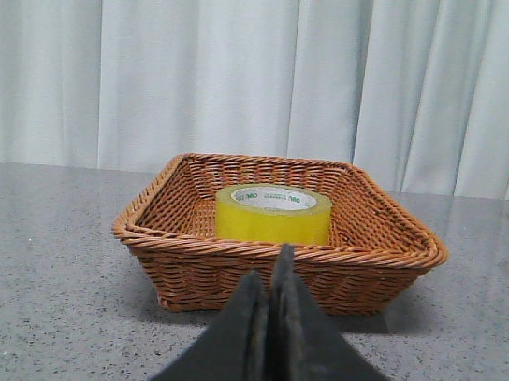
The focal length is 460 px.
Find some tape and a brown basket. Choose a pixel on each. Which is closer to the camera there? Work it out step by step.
Tape: pixel (254, 212), depth ≈ 38.5 cm
Brown basket: pixel (194, 259), depth ≈ 30.7 cm
Comparison: 30.7 < 38.5
Closer: brown basket
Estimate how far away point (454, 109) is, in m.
0.794
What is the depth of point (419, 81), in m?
0.770
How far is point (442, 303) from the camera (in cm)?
39.8
